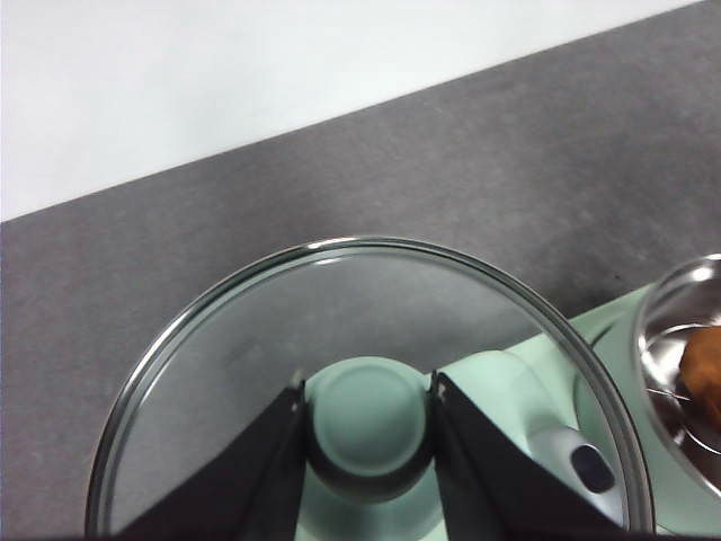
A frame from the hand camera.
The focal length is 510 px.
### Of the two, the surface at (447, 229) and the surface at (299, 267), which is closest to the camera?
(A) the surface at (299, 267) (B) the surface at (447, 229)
(A) the surface at (299, 267)

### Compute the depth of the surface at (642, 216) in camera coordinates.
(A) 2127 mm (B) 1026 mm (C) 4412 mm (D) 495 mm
(D) 495 mm

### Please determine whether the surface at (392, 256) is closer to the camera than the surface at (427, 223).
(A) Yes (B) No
(A) Yes

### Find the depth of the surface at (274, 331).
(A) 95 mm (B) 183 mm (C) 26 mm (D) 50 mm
(B) 183 mm

